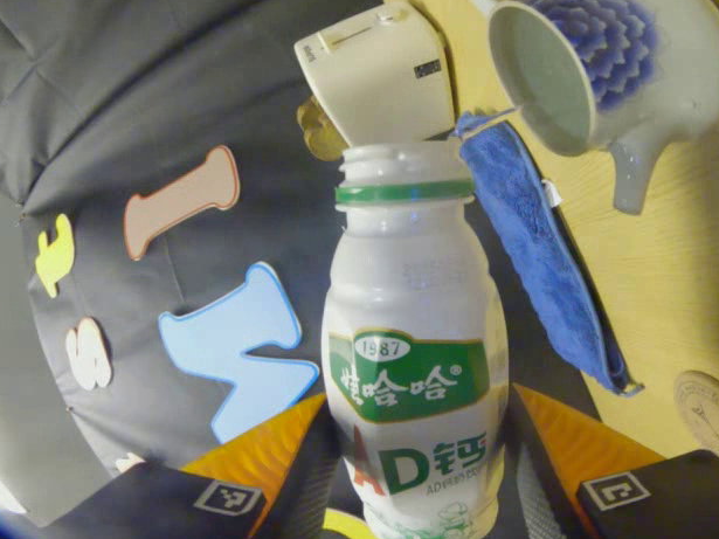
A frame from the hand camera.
Physically, the lid near <403, 172> is about 3.4cm in length.
The distance from the camera to the lid near <403, 172> is 9.7cm.
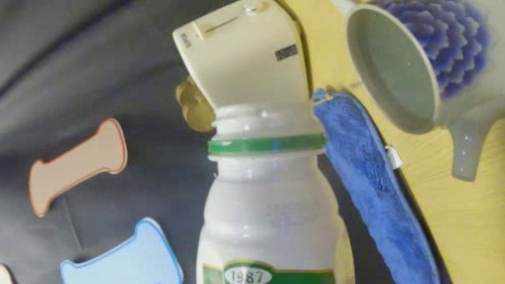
The distance from the camera to the blue cloth is 39.4cm.
